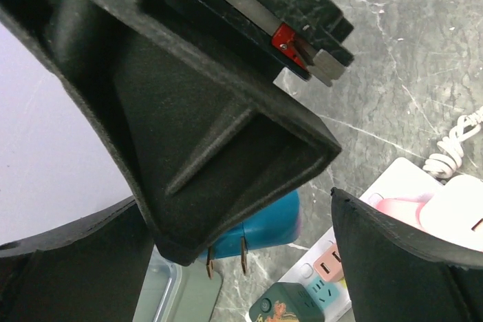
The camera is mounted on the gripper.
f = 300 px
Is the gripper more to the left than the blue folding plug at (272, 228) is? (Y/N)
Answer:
Y
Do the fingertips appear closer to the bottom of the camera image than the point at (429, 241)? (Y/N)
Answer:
N
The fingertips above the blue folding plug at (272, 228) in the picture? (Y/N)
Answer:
Y
